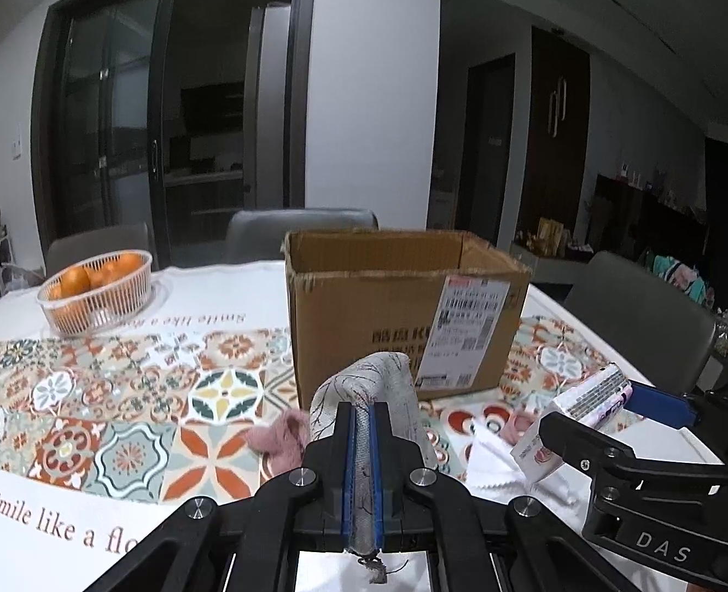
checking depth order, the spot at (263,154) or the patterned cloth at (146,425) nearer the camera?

The patterned cloth at (146,425), by the look of it.

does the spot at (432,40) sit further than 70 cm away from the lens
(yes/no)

Yes

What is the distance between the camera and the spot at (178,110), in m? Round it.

The spot at (178,110) sits about 2.81 m away.

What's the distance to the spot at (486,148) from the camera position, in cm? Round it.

Approximately 299 cm.

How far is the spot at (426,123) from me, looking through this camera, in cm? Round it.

I'd estimate 141 cm.

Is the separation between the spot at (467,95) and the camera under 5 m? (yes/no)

Yes

